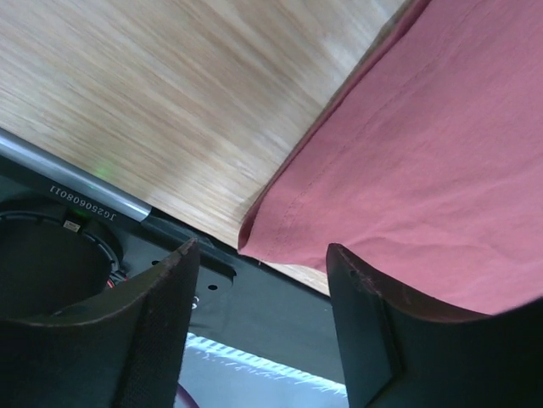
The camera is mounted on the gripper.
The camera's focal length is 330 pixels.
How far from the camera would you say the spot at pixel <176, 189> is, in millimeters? 169 millimeters or so.
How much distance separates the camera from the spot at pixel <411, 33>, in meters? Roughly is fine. Depth: 0.12 meters.
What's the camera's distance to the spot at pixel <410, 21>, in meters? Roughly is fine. 0.12 meters.
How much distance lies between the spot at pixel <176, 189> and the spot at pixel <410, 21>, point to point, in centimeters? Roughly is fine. About 12 centimeters apart.
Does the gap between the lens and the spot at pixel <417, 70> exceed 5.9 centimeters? yes
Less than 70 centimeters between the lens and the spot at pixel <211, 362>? yes
